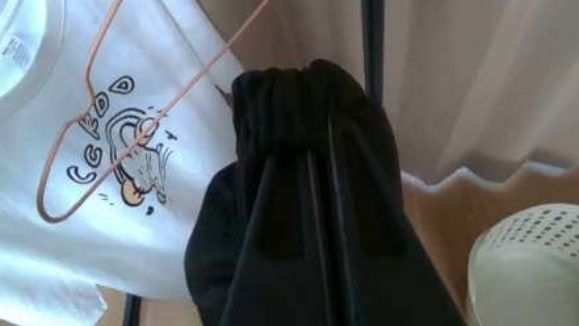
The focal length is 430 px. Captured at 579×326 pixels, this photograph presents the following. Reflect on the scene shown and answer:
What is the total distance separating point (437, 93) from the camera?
86.9 cm

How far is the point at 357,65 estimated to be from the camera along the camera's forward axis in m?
0.760

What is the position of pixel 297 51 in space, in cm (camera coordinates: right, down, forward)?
(1.5, -21.7, 82.1)

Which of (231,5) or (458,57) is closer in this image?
(231,5)

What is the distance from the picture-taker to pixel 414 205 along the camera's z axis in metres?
1.298

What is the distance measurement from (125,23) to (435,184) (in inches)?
41.63

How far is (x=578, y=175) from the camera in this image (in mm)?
1273

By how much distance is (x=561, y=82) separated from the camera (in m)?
0.789

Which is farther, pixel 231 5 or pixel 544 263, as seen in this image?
pixel 544 263

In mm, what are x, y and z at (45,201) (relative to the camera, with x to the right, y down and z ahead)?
(-302, 48, 520)

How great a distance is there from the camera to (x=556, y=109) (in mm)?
870

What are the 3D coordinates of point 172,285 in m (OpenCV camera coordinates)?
(-0.227, 0.238, 0.834)

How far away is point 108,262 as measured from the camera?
64.0 centimetres

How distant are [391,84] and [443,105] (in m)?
0.115

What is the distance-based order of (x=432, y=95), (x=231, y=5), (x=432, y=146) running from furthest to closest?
(x=432, y=146), (x=432, y=95), (x=231, y=5)

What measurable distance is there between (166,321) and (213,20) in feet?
3.339

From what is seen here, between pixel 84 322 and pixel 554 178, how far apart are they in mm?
1293

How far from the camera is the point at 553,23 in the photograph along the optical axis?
67.3 centimetres

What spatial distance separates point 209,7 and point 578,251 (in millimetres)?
1061

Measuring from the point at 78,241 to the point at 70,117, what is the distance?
7.21 inches

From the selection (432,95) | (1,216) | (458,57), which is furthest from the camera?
(432,95)

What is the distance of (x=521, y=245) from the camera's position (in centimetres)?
114.8

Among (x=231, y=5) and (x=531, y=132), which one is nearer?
(x=231, y=5)
